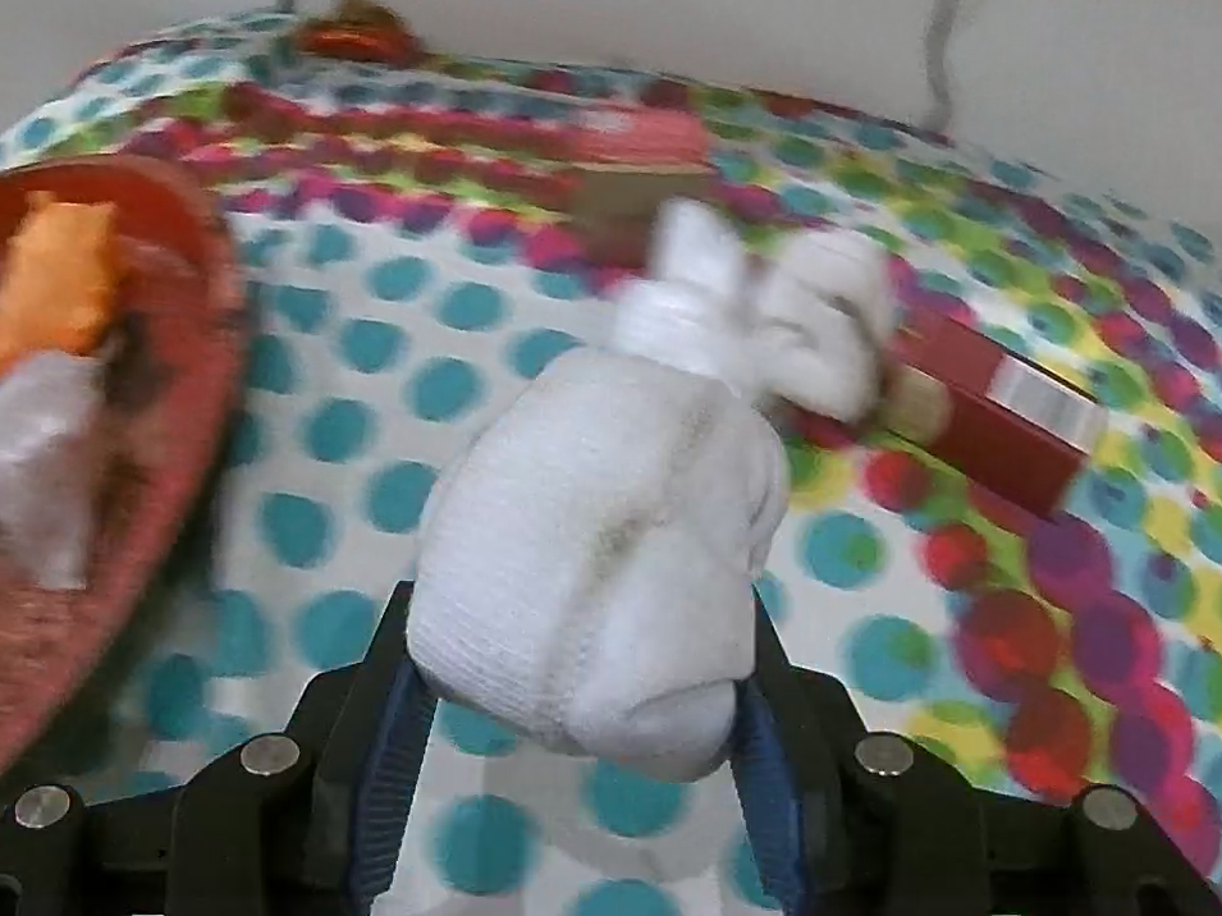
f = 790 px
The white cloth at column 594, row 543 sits 8.9 centimeters from the camera.
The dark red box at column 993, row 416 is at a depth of 19.9 centimeters.
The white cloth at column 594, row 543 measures 4.2 centimeters across.
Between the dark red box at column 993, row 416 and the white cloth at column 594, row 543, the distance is 16.0 centimeters.
